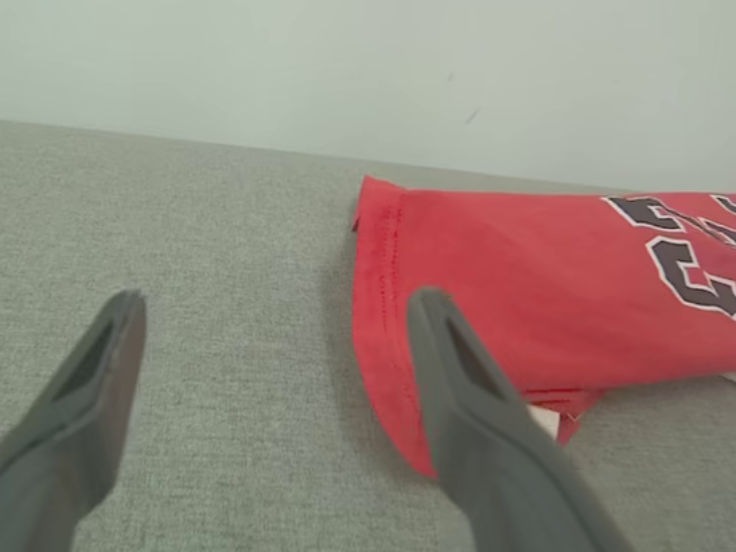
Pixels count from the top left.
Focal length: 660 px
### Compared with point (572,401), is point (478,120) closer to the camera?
No.

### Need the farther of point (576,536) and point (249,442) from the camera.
Point (249,442).

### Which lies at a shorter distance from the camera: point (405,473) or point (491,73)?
Point (405,473).

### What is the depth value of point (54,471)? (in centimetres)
Approximately 7.0 centimeters.

